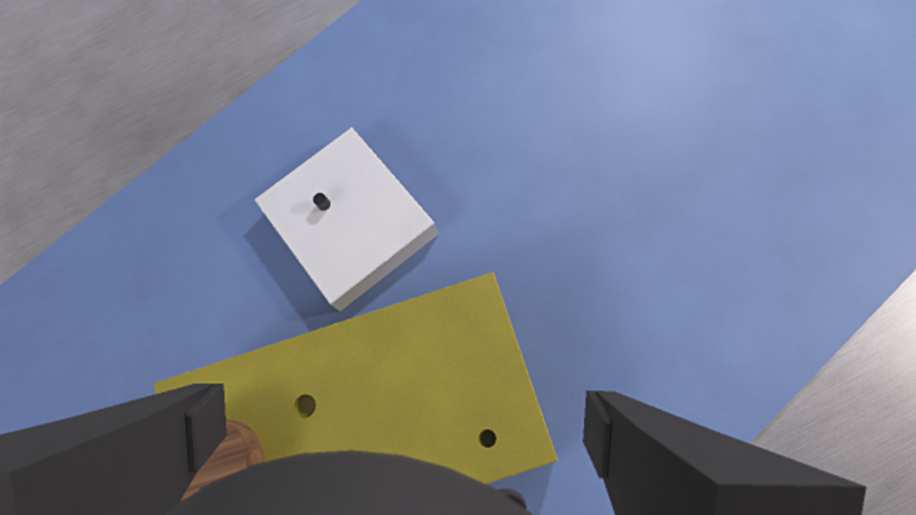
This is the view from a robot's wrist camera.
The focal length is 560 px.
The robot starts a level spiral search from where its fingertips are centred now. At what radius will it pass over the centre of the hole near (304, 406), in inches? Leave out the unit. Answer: 2.1
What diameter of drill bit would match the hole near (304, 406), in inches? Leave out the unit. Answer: 0.3
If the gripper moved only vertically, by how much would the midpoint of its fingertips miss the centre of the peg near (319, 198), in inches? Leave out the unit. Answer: 4.5
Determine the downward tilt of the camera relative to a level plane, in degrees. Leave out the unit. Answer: 70
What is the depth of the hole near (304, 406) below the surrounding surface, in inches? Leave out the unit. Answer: 0.2
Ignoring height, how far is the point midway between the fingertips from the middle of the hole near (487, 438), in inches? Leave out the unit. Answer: 0.6
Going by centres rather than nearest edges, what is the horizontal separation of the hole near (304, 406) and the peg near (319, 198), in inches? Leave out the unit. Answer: 3.6
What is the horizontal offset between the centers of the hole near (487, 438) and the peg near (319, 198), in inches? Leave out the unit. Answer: 4.9
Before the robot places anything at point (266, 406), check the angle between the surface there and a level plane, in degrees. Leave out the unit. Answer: 0
